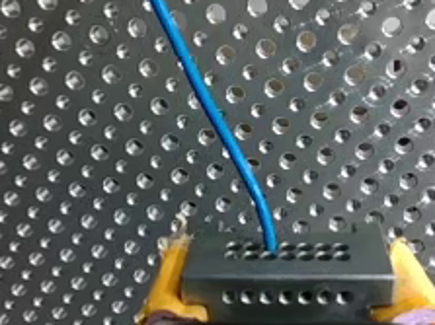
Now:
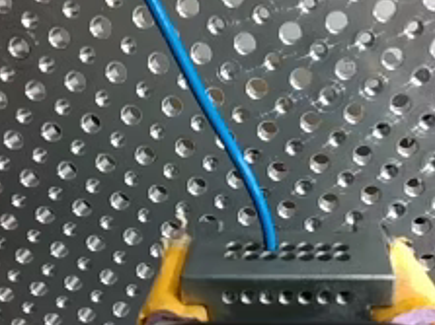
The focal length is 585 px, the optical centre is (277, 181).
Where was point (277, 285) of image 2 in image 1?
on the gripper
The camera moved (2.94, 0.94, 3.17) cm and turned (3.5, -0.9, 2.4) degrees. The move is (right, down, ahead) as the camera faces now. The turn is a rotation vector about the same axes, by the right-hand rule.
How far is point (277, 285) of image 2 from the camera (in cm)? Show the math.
In image 1: it moves with the camera, so can't triangulate
Depth ≈ 11.2 cm
